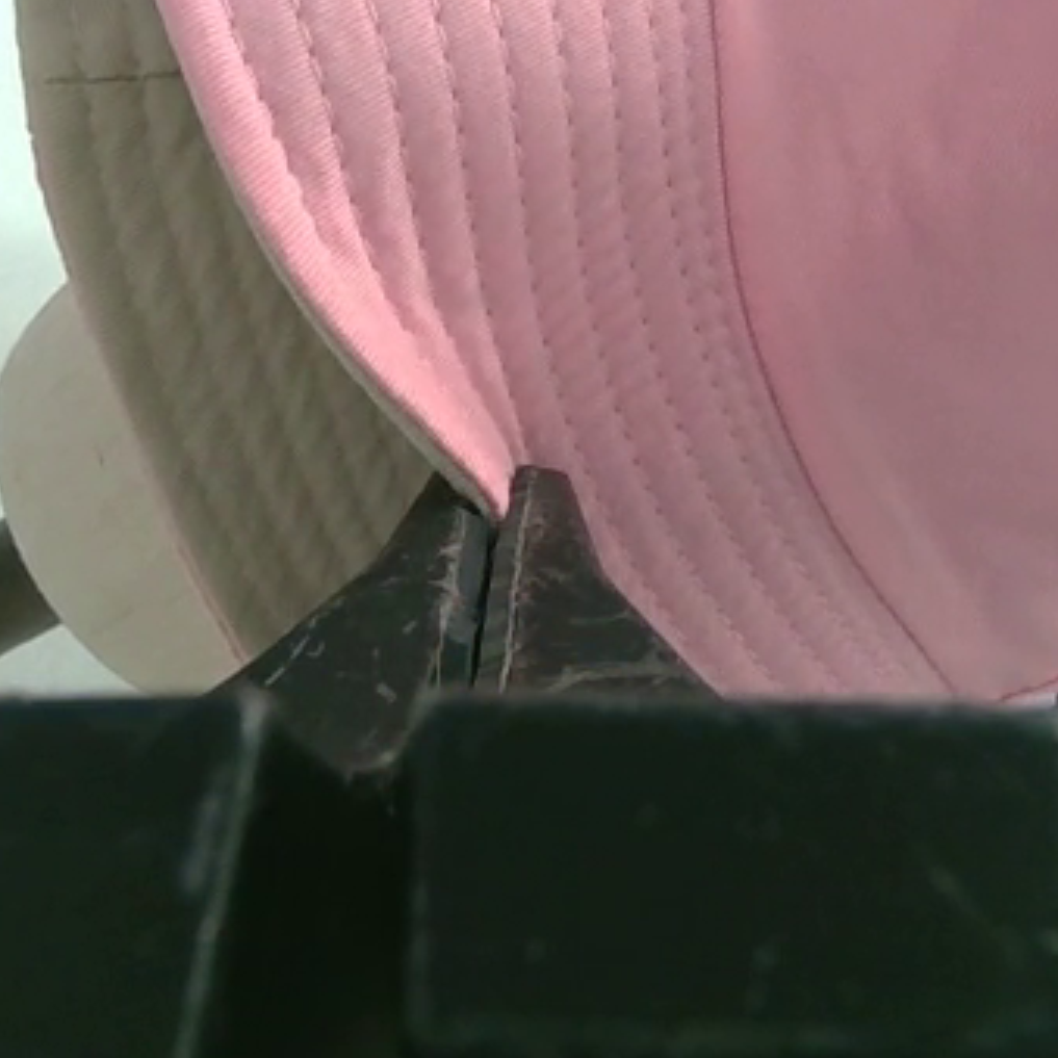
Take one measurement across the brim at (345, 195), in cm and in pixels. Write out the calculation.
Physical size ≈ 7.9 cm
Opposite edges: (75, 271), (716, 93)
Size in the image = √((716 - 75)² + (271 - 93)²) = 665 px
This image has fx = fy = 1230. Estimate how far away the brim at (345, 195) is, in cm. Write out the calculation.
Distance from the camera = focal length × physical size / size in the image = 1230 × 7.9 / 665 = 14.6 cm
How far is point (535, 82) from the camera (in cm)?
14.1
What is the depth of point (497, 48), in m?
0.139
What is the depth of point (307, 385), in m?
0.133
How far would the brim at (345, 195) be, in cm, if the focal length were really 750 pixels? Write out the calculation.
Distance from the camera = focal length × physical size / size in the image = 750 × 7.9 / 665 = 8.9 cm
